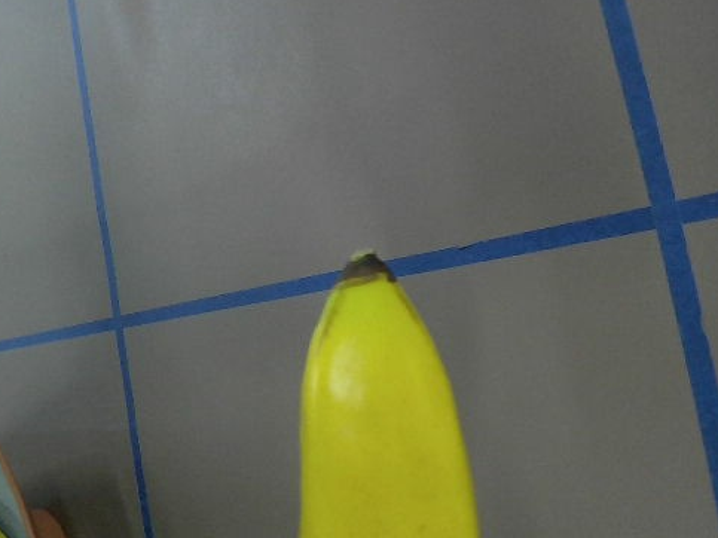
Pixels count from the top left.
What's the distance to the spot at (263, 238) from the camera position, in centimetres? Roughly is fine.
43
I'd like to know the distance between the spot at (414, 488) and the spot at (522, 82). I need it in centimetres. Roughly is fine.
23
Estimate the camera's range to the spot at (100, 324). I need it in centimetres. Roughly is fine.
54
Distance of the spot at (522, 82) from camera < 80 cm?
yes
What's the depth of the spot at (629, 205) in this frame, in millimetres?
296
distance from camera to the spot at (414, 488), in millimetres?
138
